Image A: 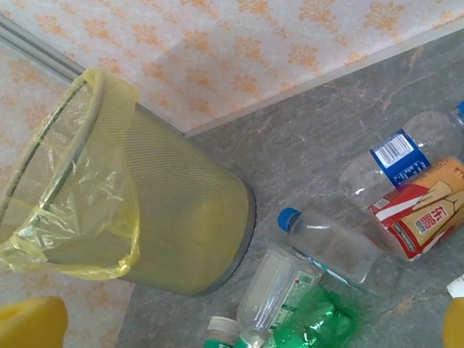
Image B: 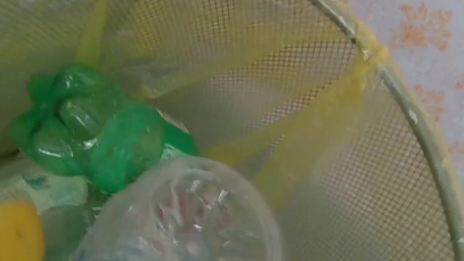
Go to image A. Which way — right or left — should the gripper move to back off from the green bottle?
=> left
